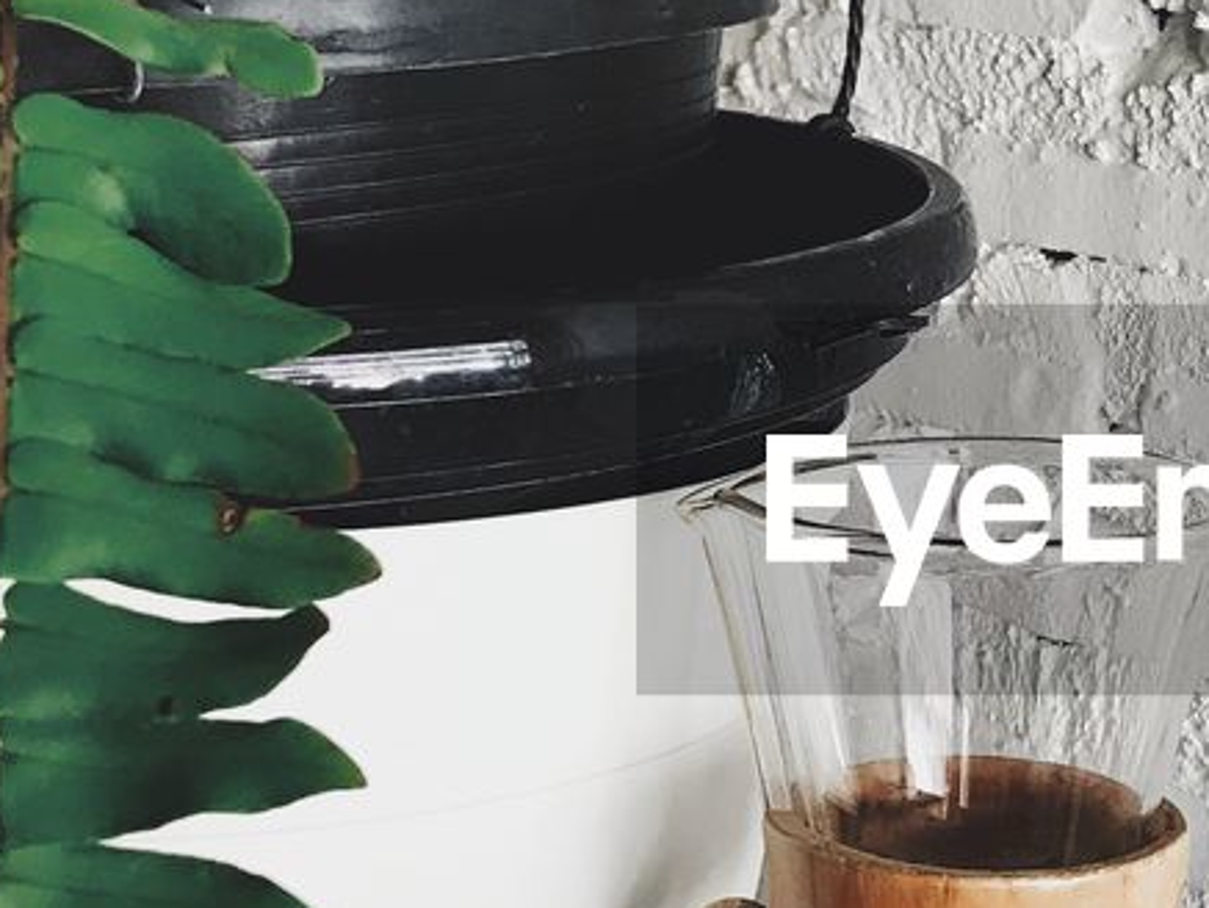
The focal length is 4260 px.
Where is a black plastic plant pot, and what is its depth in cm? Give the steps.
Position in the image: (460, 65)
Endpoints: (40, 78), (770, 6)
Size in pixels = sqrt((770 - 40)**2 + (78 - 6)**2) = 734 px
Real size ~ 11.9 cm
Depth = focal length * real size / size in pixels = 4260 * 11.9 / 734 = 69.1 cm
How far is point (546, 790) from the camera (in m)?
0.715
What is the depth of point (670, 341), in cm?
66.3
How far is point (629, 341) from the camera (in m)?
0.656
